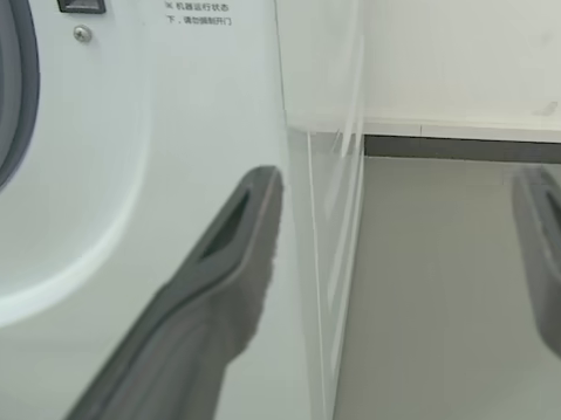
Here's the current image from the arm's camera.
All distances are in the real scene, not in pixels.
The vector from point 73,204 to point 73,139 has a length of 5.0 centimeters.
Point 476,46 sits 84.4 centimeters from the camera.
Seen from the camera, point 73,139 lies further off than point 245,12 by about 9.4 centimeters.
